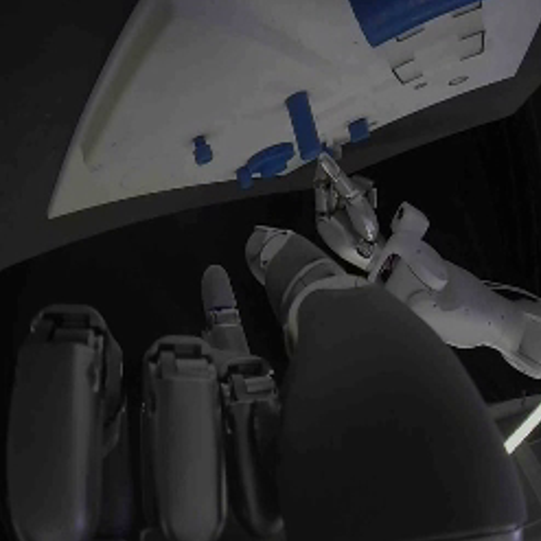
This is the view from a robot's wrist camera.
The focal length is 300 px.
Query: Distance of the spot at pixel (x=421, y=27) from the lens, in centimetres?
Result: 14.0 centimetres or so.
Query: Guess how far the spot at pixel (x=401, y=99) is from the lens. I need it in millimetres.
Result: Around 292 millimetres.
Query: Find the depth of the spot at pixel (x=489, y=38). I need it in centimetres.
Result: That's 17.1 centimetres.
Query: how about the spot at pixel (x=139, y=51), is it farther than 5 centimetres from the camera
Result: yep
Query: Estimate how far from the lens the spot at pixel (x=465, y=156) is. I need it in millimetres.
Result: Maybe 1105 millimetres.
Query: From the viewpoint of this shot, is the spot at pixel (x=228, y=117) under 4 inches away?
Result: nope
